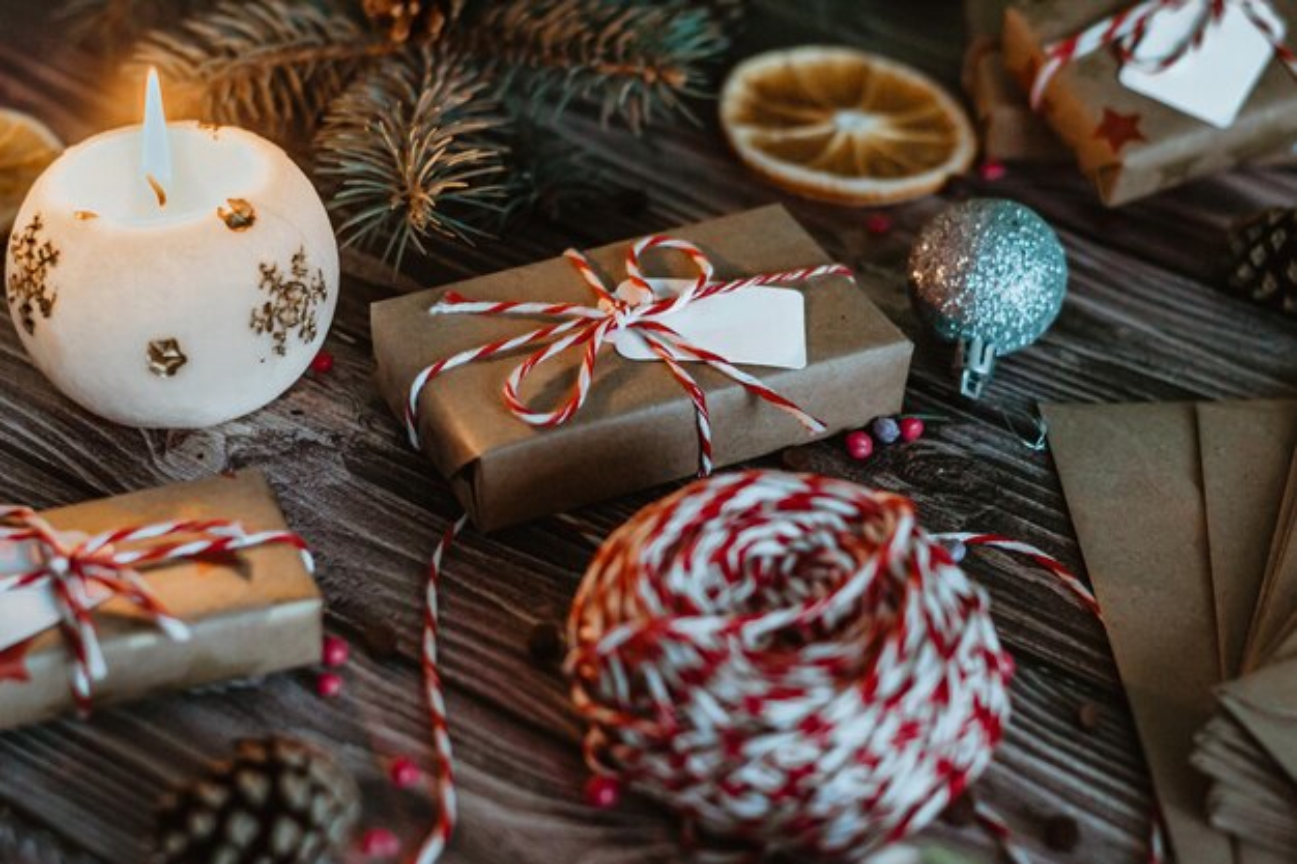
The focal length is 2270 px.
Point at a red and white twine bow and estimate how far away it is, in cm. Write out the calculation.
Position in the image: (601, 328)
Opposite edges: (415, 378), (850, 274)
Span in the image = √((850 − 415)² + (378 − 274)²) = 447 px
Real span ≈ 11.0 cm
Depth = focal length × real span / span in the image = 2270 × 11.0 / 447 = 55.9 cm
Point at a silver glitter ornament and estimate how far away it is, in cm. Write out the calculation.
Position in the image: (987, 282)
Opposite edges: (974, 398), (995, 199)
Span in the image = √((995 − 974)² + (398 − 199)²) = 200 px
Real span ≈ 5.1 cm
Depth = focal length × real span / span in the image = 2270 × 5.1 / 200 = 57.9 cm
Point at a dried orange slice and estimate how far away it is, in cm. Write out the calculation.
Position in the image: (844, 125)
Opposite edges: (722, 100), (974, 152)
Span in the image = √((974 − 722)² + (152 − 100)²) = 257 px
Real span ≈ 7.7 cm
Depth = focal length × real span / span in the image = 2270 × 7.7 / 257 = 68.0 cm
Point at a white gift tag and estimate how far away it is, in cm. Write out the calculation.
Position in the image: (730, 326)
Opposite edges: (614, 334), (804, 328)
Span in the image = √((804 − 614)² + (334 − 328)²) = 190 px
Real span ≈ 4.7 cm
Depth = focal length × real span / span in the image = 2270 × 4.7 / 190 = 56.2 cm
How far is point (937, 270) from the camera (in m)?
0.59
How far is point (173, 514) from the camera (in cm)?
52.2
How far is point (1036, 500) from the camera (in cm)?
57.7
